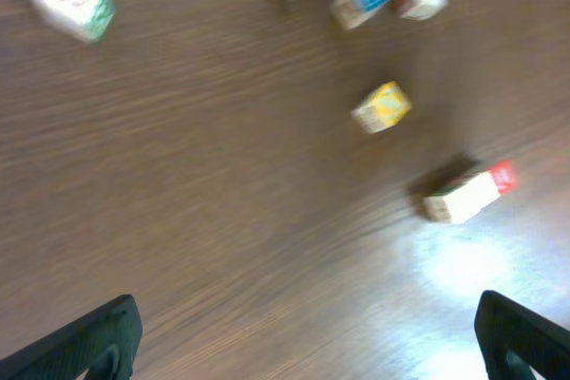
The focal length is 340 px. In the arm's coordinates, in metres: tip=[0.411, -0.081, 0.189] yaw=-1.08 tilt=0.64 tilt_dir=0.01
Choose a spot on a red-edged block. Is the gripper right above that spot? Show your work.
Red-edged block: pixel (502, 173)
Spot straight below the gripper: (229, 252)
Offset right in the image ≈ 0.273 m
Offset up in the image ≈ 0.078 m
Image right, in the arm's axes = (cos(yaw), sin(yaw)) = (cos(-1.08), sin(-1.08)) = (0.471, -0.882)
Image up, in the arm's axes = (-sin(yaw), cos(yaw)) = (0.882, 0.471)
Move = offset right × image right + offset up × image up = 0.273 × (0.471, -0.882) + 0.078 × (0.882, 0.471) = (0.197, -0.204) m
Goal = tip + move = (0.411, -0.081) + (0.197, -0.204) = (0.608, -0.285) m
Length of the move = √(0.197² + (-0.204)²) = 0.284 m
Lined up (within 0.02 m)? 0.284 ≥ 0.02, so no
